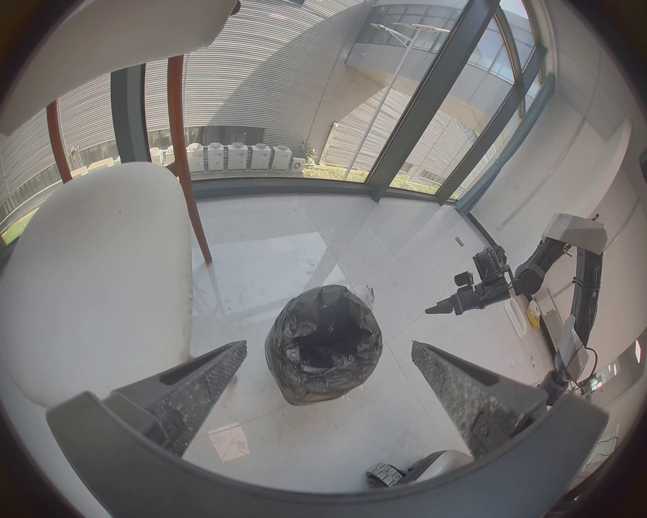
Comparing pixel (277, 242) with pixel (443, 247), the object at greater depth is pixel (443, 247).
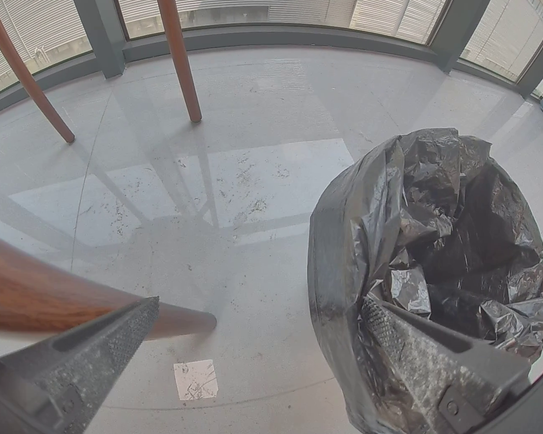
Comparing pixel (72, 120) with pixel (376, 74), the object at greater depth is pixel (376, 74).
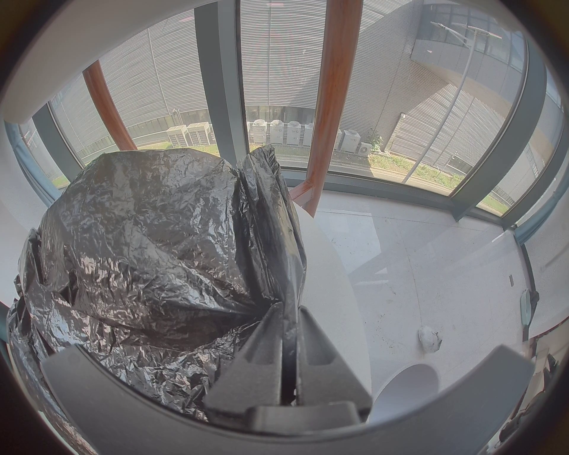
Comparing pixel (237, 139) with pixel (316, 187), the object at greater depth is pixel (237, 139).
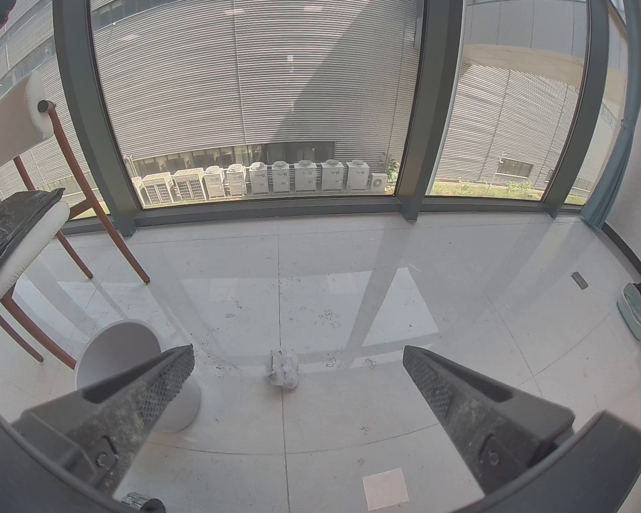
Comparing pixel (212, 405) with pixel (245, 197), the object at greater depth is pixel (245, 197).
